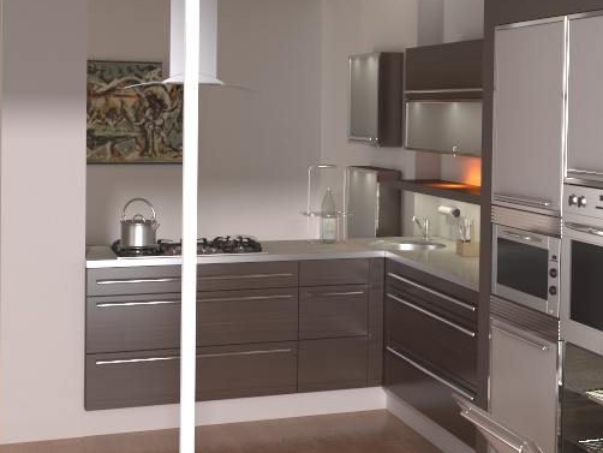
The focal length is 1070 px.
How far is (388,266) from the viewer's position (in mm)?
5852

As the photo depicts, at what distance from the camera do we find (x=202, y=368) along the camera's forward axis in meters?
5.68

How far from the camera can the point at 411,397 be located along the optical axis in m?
5.57

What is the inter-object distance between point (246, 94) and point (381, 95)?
2235 mm

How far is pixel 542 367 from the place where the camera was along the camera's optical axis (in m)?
4.16

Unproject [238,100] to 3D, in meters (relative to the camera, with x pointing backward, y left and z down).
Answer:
(-8.64, 0.51, -1.02)

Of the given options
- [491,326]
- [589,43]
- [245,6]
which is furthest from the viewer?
[245,6]

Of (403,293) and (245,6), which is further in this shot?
(245,6)

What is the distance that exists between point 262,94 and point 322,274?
3208 millimetres

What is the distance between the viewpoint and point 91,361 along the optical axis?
552 centimetres

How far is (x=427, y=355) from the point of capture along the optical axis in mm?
5363

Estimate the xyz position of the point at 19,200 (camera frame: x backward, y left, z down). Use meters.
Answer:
(-5.41, 1.38, -0.14)

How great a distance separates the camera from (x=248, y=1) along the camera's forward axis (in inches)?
338

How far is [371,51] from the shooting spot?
23.7ft

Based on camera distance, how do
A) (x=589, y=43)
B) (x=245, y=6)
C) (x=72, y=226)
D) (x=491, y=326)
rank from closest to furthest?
(x=589, y=43)
(x=491, y=326)
(x=72, y=226)
(x=245, y=6)

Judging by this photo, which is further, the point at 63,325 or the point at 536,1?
the point at 63,325

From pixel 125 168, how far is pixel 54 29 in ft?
10.3

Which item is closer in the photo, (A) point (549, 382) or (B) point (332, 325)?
(A) point (549, 382)

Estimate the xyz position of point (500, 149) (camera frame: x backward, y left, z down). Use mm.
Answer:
(-4449, -840, -323)

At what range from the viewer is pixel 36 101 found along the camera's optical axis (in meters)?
5.37

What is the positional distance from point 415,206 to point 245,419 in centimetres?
167

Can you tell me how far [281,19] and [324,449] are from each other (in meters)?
4.33

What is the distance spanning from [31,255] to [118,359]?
68 cm
